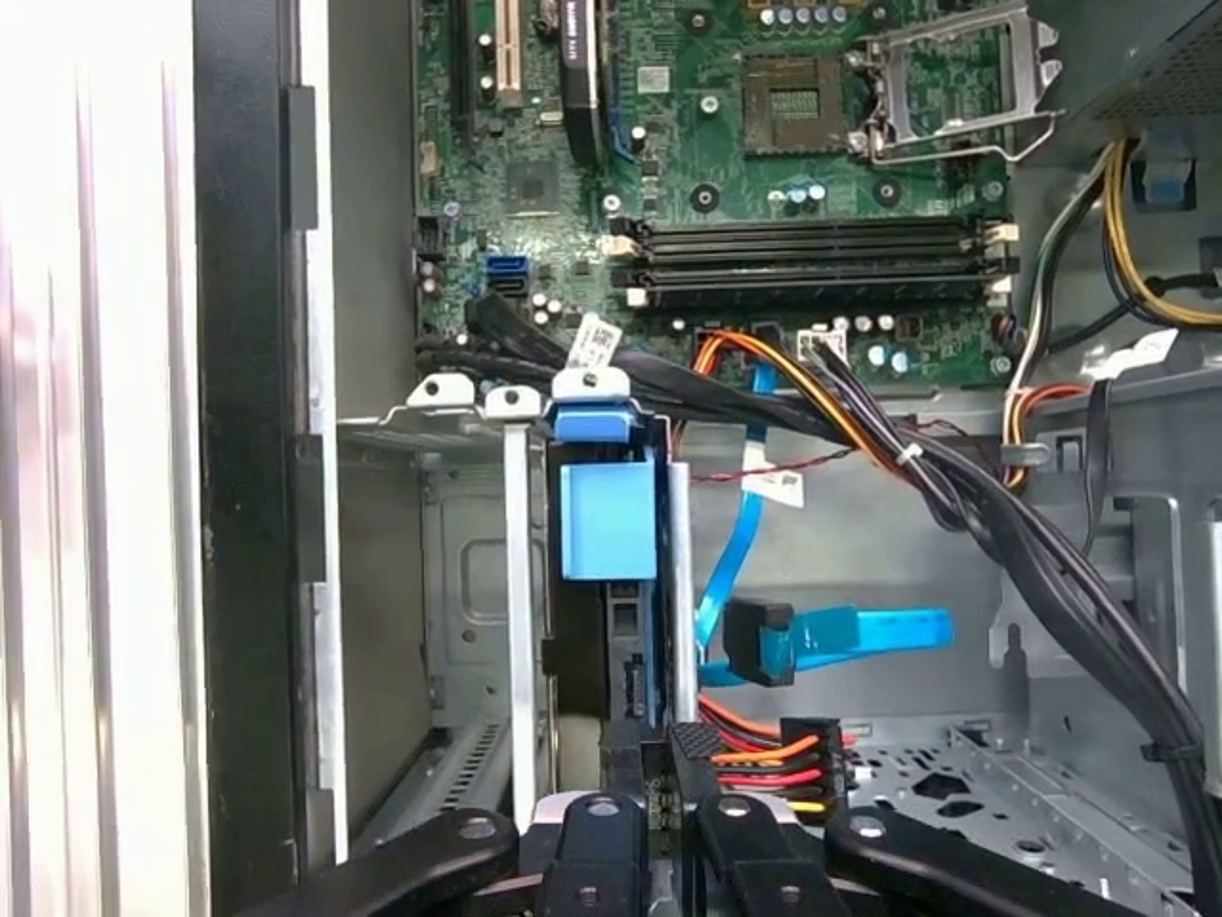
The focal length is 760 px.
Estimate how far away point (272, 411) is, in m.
0.157
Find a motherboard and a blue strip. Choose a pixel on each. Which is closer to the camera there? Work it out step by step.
Motherboard: pixel (642, 163), depth ≈ 31.3 cm
Blue strip: pixel (739, 545), depth ≈ 25.8 cm
Depths: 25.8 < 31.3
Closer to the camera: blue strip
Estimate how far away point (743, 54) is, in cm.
31.3
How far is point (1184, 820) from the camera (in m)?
0.189
